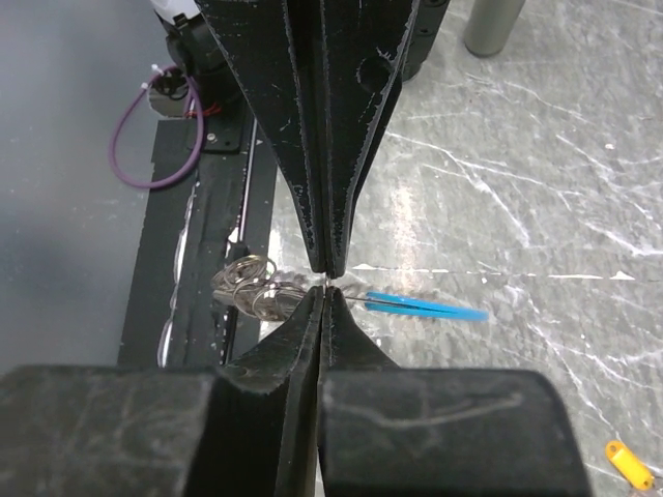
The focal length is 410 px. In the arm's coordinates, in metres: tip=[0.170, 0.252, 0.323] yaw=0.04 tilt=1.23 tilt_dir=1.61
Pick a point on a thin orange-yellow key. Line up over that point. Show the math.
Thin orange-yellow key: at (617, 452)
Going straight down, the gripper lands at: (337, 363)
Gap right in the image ≈ 0.285 m
Gap up in the image ≈ -0.088 m
Image right, in the arm's axes = (cos(yaw), sin(yaw)) = (cos(0.04), sin(0.04)) = (0.999, 0.040)
Image up, in the arm's axes = (-sin(yaw), cos(yaw)) = (-0.040, 0.999)
Move = gap right × image right + gap up × image up = 0.285 × (0.999, 0.040) + (-0.088) × (-0.040, 0.999) = (0.288, -0.077) m
New position = tip + move = (0.170, 0.252) + (0.288, -0.077) = (0.458, 0.175) m
Length of the move = √(0.288² + (-0.077)²) = 0.298 m
Lined up already (within 0.02 m)? 0.298 ≥ 0.02, so no
